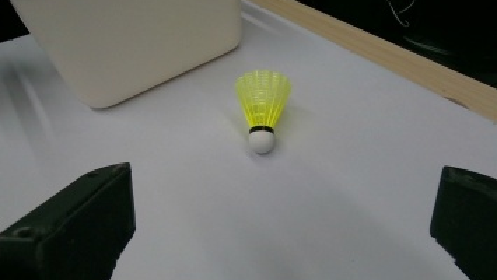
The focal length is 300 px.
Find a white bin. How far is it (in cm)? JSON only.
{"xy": [122, 34], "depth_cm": 32.7}
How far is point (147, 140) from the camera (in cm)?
34.2
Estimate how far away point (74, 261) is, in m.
0.061
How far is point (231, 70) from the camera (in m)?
0.421
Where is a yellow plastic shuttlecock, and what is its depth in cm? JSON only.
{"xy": [263, 86], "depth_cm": 31.6}
